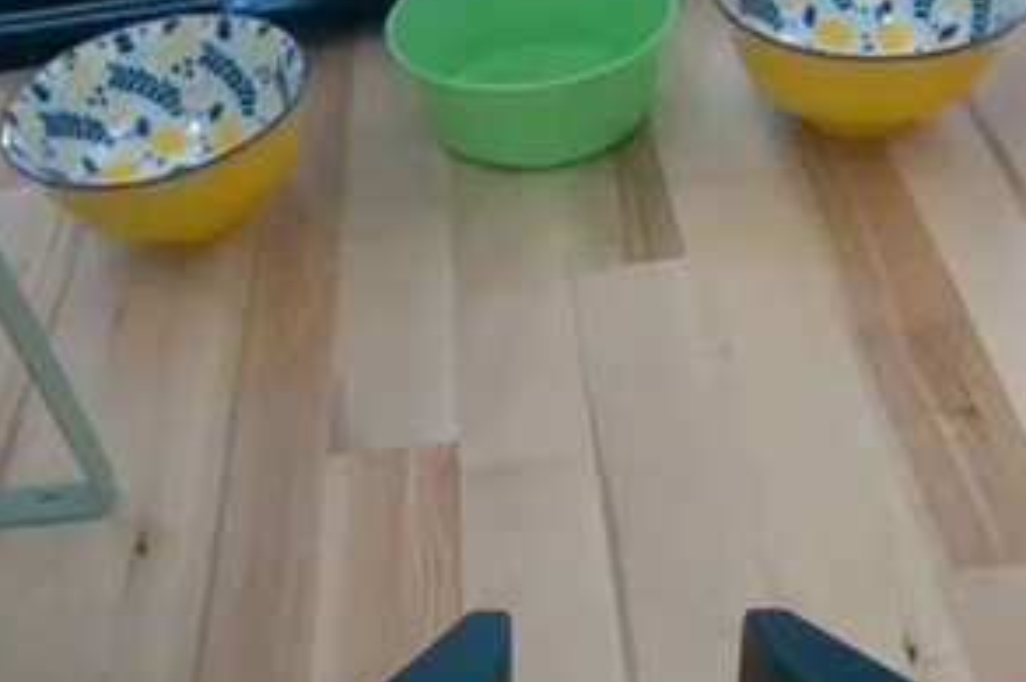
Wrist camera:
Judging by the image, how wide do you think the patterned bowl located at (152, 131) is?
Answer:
117 mm
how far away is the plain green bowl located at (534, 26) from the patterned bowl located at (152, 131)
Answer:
174 mm
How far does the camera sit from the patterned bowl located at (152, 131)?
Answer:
486 mm
